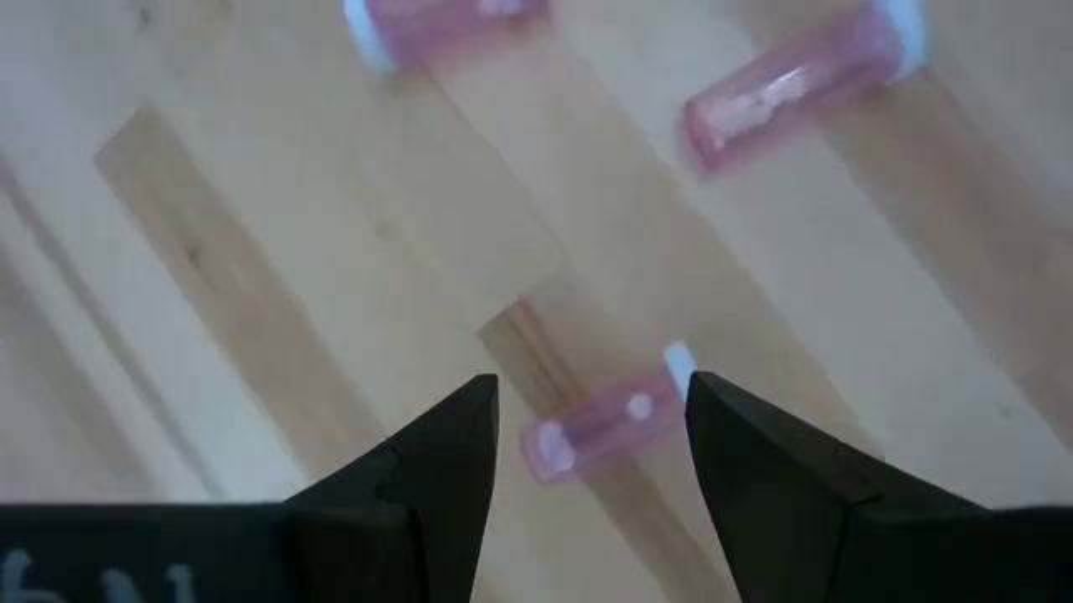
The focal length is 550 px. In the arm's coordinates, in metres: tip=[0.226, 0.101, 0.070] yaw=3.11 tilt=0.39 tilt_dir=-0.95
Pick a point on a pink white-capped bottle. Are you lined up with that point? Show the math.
Pink white-capped bottle: pixel (597, 432)
Spot straight below the gripper: (631, 347)
Gap right in the picture: about -0.010 m
Gap up in the picture: about -0.027 m
Picture right, in the arm's axes = (cos(yaw), sin(yaw)) = (cos(3.11), sin(3.11)) = (-1.000, 0.032)
Picture up, in the arm's axes = (-sin(yaw), cos(yaw)) = (-0.032, -1.000)
Move = gap right * picture right + gap up * picture up = -0.010 * (-1.000, 0.032) + (-0.027) * (-0.032, -1.000) = (0.011, 0.027) m
Goal = tip + move = (0.226, 0.101) + (0.011, 0.027) = (0.237, 0.128) m
Distance to move = sqrt(0.011^2 + 0.027^2) = 0.029 m
Lined up (within 0.02 m)? 0.029 >= 0.02, so no
